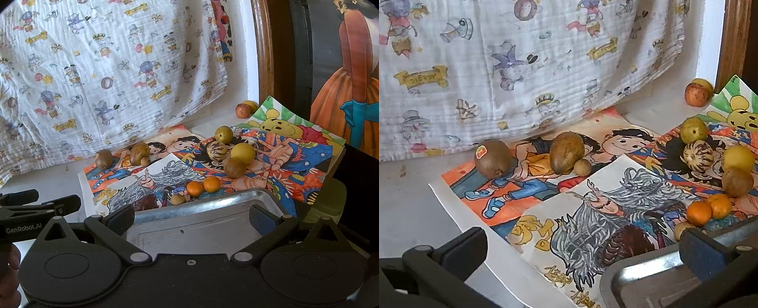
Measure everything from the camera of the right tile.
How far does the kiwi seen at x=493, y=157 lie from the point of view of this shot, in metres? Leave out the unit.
0.422
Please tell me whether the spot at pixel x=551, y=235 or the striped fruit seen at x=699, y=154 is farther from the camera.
striped fruit seen at x=699, y=154
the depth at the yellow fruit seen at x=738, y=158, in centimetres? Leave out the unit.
42.8
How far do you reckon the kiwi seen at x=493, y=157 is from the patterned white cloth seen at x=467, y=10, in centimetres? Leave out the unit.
21.0
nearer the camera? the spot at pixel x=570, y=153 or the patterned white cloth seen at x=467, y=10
patterned white cloth seen at x=467, y=10
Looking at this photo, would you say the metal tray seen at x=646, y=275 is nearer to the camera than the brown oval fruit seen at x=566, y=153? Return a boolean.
True
